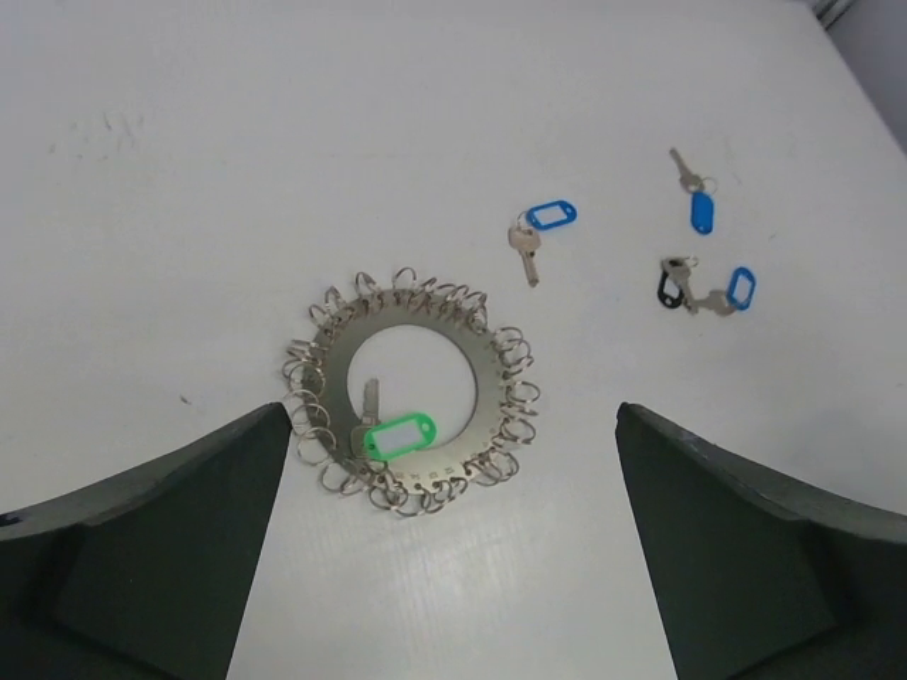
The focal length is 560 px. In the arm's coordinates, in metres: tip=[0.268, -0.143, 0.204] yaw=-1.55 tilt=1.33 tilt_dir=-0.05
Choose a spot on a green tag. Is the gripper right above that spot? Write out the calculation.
Green tag: at (411, 432)
Spot straight below the gripper: (359, 514)
Error right in the image ~ 0.029 m
Error up in the image ~ 0.051 m
Image right, in the arm's axes = (cos(yaw), sin(yaw)) = (cos(-1.55), sin(-1.55)) = (0.021, -1.000)
Image up, in the arm's axes = (-sin(yaw), cos(yaw)) = (1.000, 0.021)
Move = error right * image right + error up * image up = 0.029 * (0.021, -1.000) + 0.051 * (1.000, 0.021) = (0.052, -0.028) m
Target = tip + move = (0.268, -0.143) + (0.052, -0.028) = (0.320, -0.171) m
Distance to move = sqrt(0.052**2 + (-0.028)**2) = 0.059 m
Lined up (within 0.02 m)? 0.059 >= 0.02, so no
